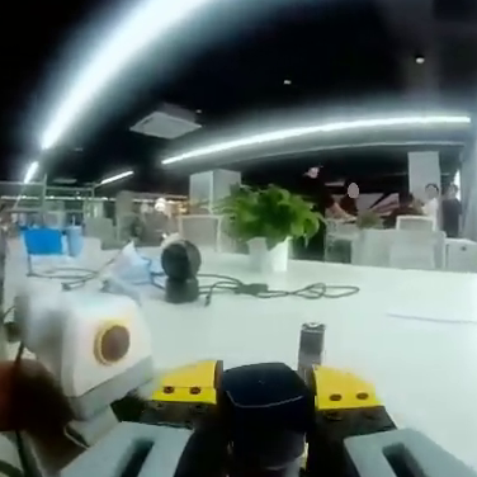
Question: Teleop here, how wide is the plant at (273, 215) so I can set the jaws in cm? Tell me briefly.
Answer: Just about 21.7 cm.

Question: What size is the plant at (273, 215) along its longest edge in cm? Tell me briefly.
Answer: 34.9 cm, roughly.

